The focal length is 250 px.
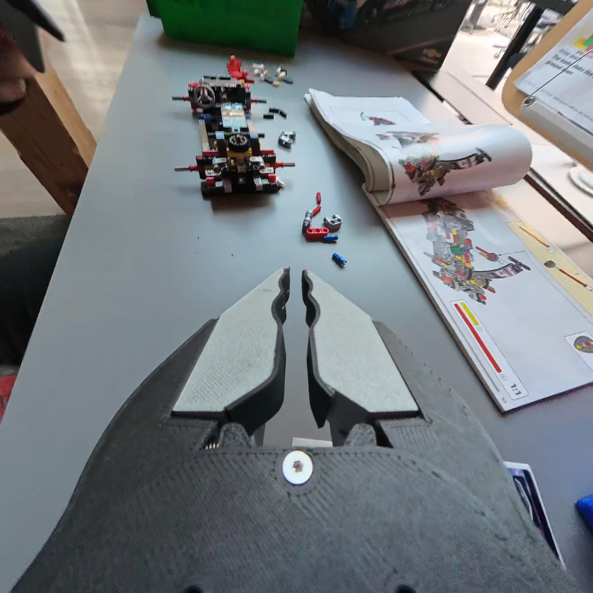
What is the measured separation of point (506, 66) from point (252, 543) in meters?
2.945

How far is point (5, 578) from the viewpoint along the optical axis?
0.117 m

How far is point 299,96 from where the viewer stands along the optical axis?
1.430ft

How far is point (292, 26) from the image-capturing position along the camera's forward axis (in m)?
0.490

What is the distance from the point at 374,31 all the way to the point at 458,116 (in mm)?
338

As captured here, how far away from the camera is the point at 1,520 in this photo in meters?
0.127

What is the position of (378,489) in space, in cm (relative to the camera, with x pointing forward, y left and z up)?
(4.7, -1.5, -3.6)

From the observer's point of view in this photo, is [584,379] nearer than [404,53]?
Yes

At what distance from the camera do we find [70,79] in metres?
1.852

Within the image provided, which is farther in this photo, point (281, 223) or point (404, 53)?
point (404, 53)

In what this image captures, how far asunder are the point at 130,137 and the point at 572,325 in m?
0.528

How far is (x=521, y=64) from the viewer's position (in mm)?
353

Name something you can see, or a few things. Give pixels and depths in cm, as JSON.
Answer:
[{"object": "green bin", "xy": [231, 25], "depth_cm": 49.1}, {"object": "red beam", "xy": [316, 233], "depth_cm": 25.3}, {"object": "grey connector", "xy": [334, 222], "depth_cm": 26.7}, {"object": "open instruction booklet", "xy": [449, 256], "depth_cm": 26.2}, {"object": "small blue peg", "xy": [339, 259], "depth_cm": 24.3}]

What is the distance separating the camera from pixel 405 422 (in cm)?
6.2

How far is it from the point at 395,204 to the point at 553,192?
0.887 ft

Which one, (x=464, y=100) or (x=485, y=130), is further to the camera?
(x=464, y=100)

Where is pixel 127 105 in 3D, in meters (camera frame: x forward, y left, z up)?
(0.355, 0.242, 0.272)

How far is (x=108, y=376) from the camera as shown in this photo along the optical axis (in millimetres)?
169
